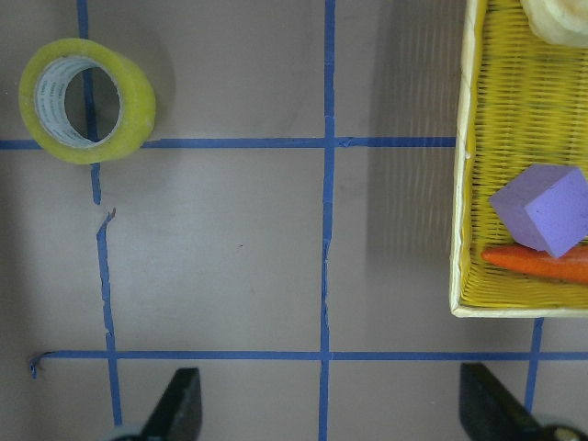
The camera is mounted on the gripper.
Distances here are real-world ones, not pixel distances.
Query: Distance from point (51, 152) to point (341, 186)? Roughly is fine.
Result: 28 cm
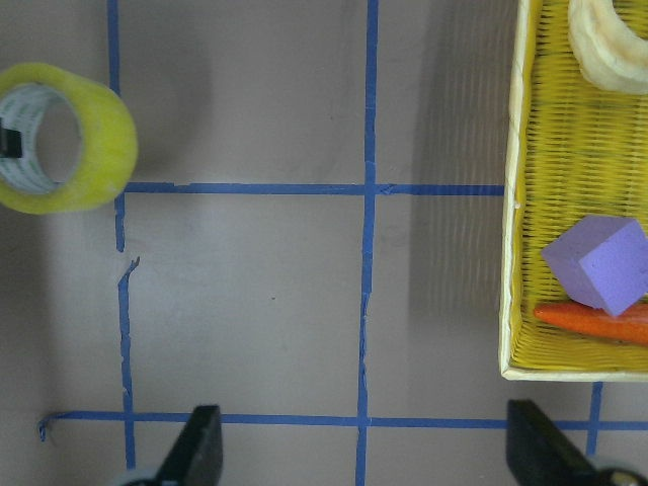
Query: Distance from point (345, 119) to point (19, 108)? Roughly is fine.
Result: 27 cm
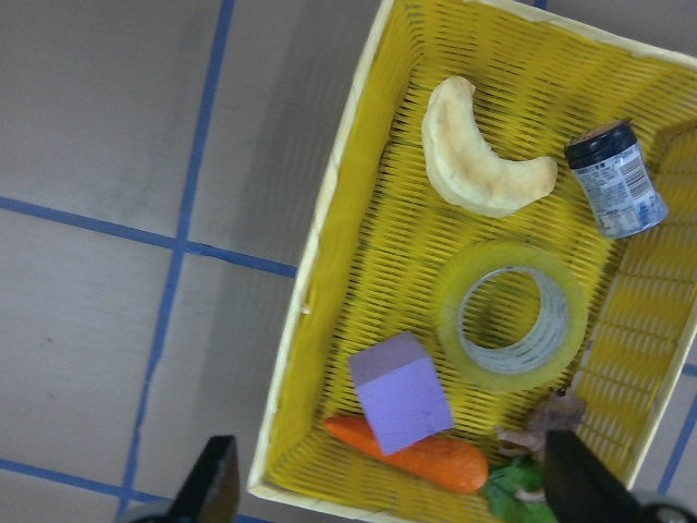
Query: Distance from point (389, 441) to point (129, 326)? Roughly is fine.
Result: 24 cm
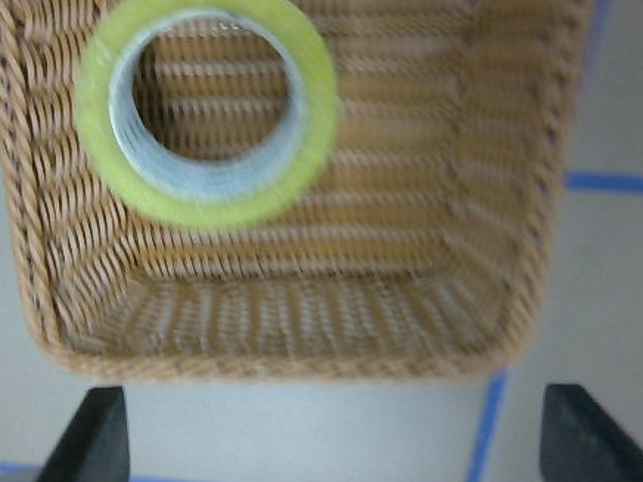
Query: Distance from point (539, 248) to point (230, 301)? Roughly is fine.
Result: 16 cm
